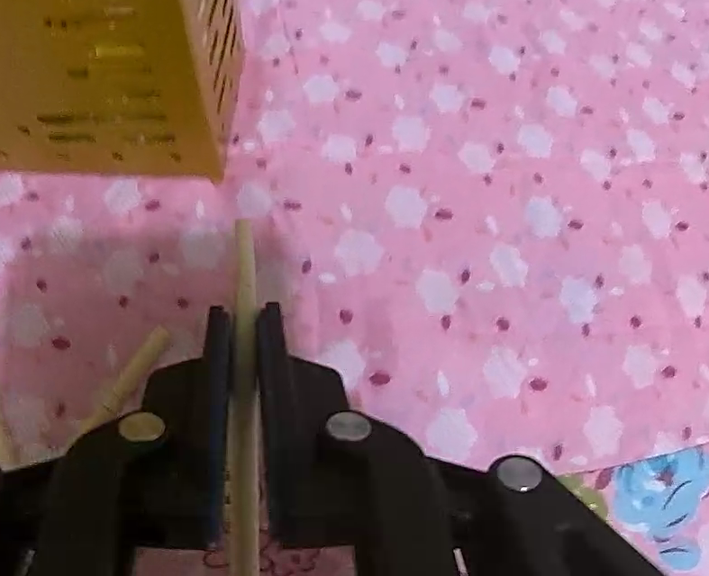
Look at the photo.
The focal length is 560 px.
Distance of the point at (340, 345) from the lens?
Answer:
0.170 m
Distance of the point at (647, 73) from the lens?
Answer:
0.231 m
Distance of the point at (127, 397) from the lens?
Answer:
0.158 m
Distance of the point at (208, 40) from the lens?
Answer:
0.158 m
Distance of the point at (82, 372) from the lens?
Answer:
0.159 m
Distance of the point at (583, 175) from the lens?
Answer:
0.202 m
